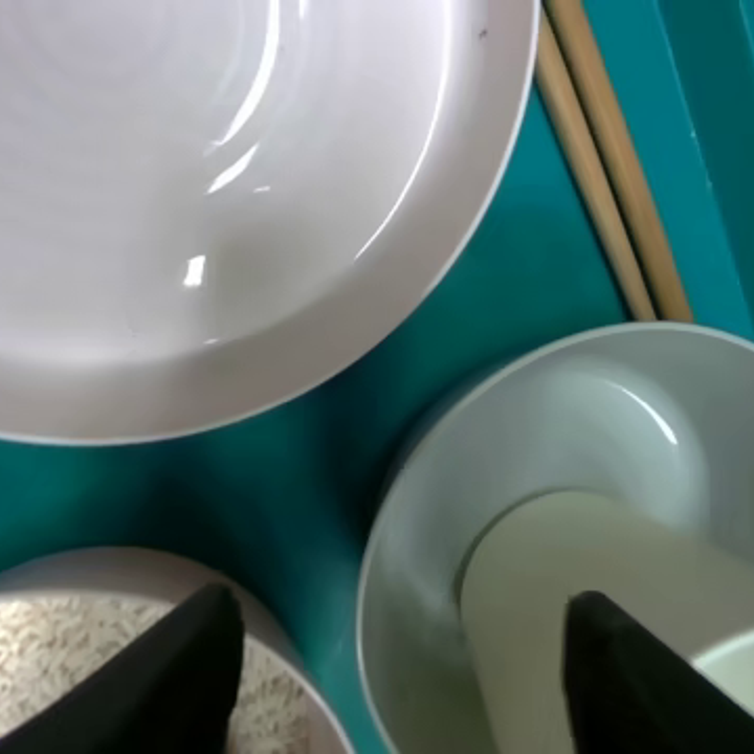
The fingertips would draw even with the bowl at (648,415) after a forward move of nine centimetres.
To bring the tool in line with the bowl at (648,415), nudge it right.
